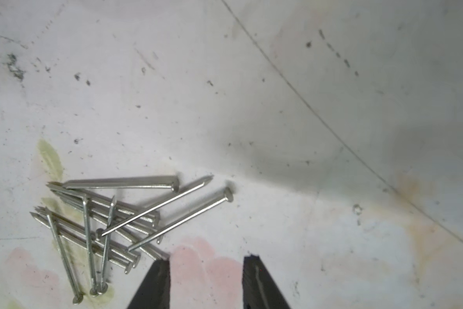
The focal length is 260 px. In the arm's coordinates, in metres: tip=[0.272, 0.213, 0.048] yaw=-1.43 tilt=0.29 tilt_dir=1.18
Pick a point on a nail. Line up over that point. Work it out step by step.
Nail: at (195, 185)
Going straight down, the gripper lands at: (225, 205)
Gap right in the picture ~ -0.015 m
Gap up in the picture ~ 0.009 m
Picture right, in the arm's axes = (cos(yaw), sin(yaw)) = (cos(-1.43), sin(-1.43)) = (0.140, -0.990)
Picture up, in the arm's axes = (-sin(yaw), cos(yaw)) = (0.990, 0.140)
Move = gap right * picture right + gap up * picture up = -0.015 * (0.140, -0.990) + 0.009 * (0.990, 0.140) = (0.007, 0.016) m
New position = tip + move = (0.272, 0.213) + (0.007, 0.016) = (0.279, 0.229) m
Length of the move = sqrt(0.007**2 + 0.016**2) = 0.017 m
Lined up to begin with (within 0.02 m)? 0.017 < 0.02, so yes
